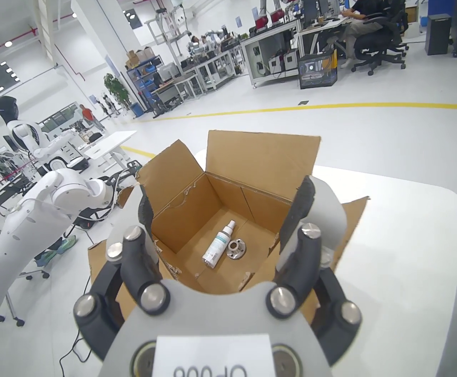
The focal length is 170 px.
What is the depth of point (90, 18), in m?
4.390
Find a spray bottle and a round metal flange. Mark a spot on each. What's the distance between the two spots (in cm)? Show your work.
Spray bottle: pixel (215, 251), depth ≈ 44.2 cm
Round metal flange: pixel (237, 246), depth ≈ 44.4 cm
Offset across the image ≈ 5.9 cm
Depth offset = 44.4 − 44.2 = 0.2 cm
Total distance = √(offset across the image² + depth offset²) = √(5.9² + 0.2²) = 5.9 cm
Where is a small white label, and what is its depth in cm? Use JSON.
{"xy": [241, 355], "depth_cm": 4.5}
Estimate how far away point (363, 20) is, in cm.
205.1
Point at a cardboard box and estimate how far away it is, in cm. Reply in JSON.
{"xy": [252, 176], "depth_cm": 37.6}
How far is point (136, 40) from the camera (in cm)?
519.5
